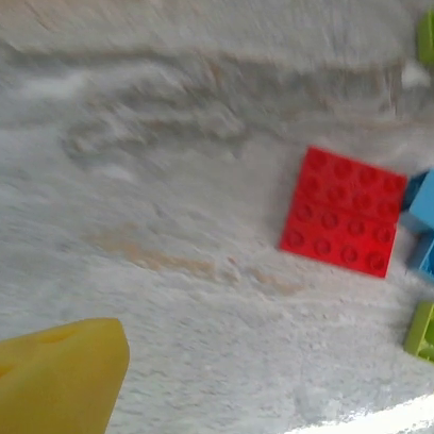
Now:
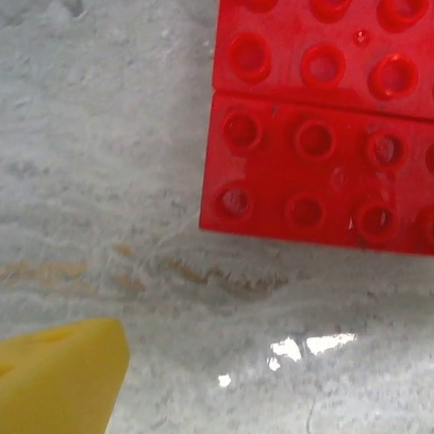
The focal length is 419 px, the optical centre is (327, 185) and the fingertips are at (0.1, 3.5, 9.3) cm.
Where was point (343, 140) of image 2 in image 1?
[342, 222]
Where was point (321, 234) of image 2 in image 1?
[329, 258]
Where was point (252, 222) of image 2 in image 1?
[303, 249]
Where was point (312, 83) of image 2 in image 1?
[333, 199]
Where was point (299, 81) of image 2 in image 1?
[328, 197]
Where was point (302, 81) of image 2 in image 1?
[329, 197]
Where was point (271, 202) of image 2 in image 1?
[311, 241]
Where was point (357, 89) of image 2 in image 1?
[349, 204]
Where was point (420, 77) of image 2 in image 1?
[373, 203]
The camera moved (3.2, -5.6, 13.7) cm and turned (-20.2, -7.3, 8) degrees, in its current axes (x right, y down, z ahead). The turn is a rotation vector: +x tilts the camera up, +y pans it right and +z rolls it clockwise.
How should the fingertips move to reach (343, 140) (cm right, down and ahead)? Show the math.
Same point in image 1: (342, 222)
Lens distortion: small
With the camera's turn undone = (342, 222) rotated by (20.2, 7.3, -8) degrees = (392, 65)
Shift in y = 65 - 140 = -75 px
Pixels from centre = 65 - 185 = -120 px
Depth = (focal length * move down - pixels from centre * move ahead) / shift = (419 * (-5.6) - (-120) * 13.7) / (-75) = (-2346.4 - (-1644)) / (-75) = -702.4 / (-75) = 9.4 cm
Right of the camera = (x - centre x) * depth / focal length = (343 - 327) * 9.4 / 419 = 0.4 cm
Down from the camera = (y - centre y) * depth / focal length = (140 - 185) * 9.4 / 419 = -1.0 cm
Offset = (right, down, depth) - fingertips = (0.4, -1.0, 9.4) - (0.1, 3.5, 9.3) = (0.3, -4.5, 0.1) cm
Between the fingers? no
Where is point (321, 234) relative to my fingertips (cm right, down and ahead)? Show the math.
Same point in image 1: (329, 258)
Lens distortion: small
With the camera's turn undone = (329, 258) rotated by (20.2, 7.3, -8) degrees = (383, 104)
Shift in y = 104 - 234 = -130 px
Pixels from centre = 104 - 185 = -81 px
Depth = (focal length * move down - pixels from centre * move ahead) / shift = (419 * (-5.6) - (-81) * 13.7) / (-130) = (-2346.4 - (-1109.7)) / (-130) = -1236.7 / (-130) = 9.5 cm
Right of the camera = (x - centre x) * depth / focal length = (321 - 327) * 9.5 / 419 = -0.1 cm
Down from the camera = (y - centre y) * depth / focal length = (234 - 185) * 9.5 / 419 = 1.1 cm
Offset = (right, down, depth) - fingertips = (-0.1, 1.1, 9.5) - (0.1, 3.5, 9.3) = (-0.2, -2.4, 0.2) cm
Between the fingers? no
